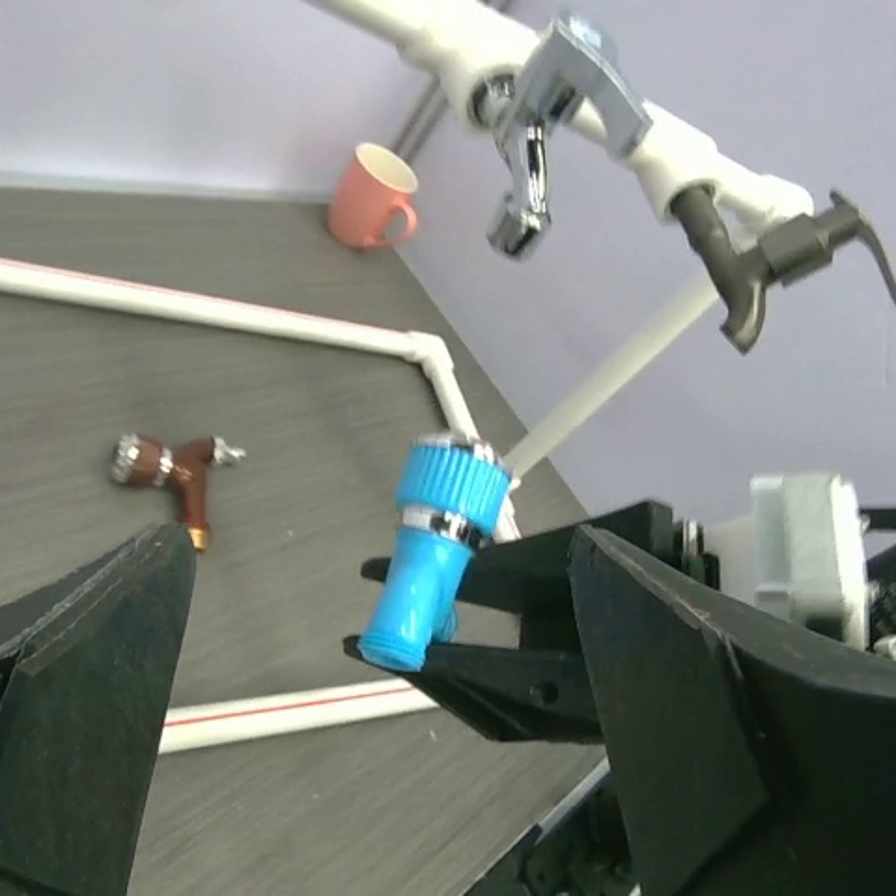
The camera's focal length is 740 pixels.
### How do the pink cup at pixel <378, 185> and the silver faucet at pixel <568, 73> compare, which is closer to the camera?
The silver faucet

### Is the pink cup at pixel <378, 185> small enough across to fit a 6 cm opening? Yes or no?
No

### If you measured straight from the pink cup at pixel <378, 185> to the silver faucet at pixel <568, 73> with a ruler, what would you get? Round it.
0.59 m

